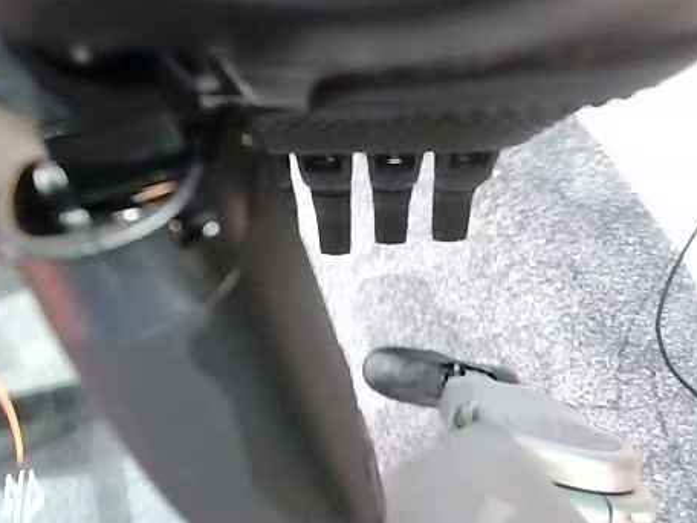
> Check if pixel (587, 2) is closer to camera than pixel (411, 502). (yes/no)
yes
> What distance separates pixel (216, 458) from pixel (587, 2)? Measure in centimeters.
7.9 cm
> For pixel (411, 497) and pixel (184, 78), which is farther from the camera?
pixel (411, 497)
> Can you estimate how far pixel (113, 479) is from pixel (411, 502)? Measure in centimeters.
63.5 cm
